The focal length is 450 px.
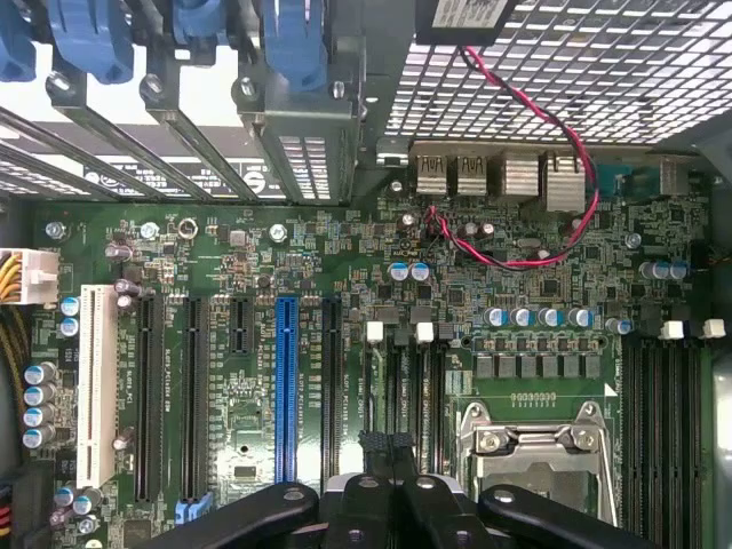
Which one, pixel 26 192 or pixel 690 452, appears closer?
pixel 26 192

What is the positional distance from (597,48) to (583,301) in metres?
0.136

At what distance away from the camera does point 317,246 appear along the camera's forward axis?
0.690 ft

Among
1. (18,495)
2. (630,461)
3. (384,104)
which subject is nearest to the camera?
(384,104)

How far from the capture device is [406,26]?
10.0 cm

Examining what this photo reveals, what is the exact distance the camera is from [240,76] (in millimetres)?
100

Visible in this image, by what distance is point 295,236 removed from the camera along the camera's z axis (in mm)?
210

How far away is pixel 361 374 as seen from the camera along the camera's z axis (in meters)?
0.209

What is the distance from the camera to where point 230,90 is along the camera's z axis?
0.335 ft

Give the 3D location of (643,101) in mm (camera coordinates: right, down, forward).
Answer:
(87, -56, 140)

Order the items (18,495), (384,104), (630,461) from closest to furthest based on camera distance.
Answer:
(384,104) < (18,495) < (630,461)

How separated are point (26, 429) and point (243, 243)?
125 millimetres

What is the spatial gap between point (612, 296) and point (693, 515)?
0.368 ft

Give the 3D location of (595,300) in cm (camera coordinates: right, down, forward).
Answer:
(11.2, 1.0, 21.7)

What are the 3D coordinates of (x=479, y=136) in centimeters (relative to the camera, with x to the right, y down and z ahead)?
(4.5, -5.6, 17.5)

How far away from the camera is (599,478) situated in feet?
0.696

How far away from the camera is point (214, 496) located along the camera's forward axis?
0.205 m

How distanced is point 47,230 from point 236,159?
12.2 centimetres

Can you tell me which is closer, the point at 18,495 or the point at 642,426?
the point at 18,495

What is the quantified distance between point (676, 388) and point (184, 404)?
23.3cm

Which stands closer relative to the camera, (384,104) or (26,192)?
(384,104)

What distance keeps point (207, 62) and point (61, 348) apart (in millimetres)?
162

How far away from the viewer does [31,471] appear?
187 millimetres
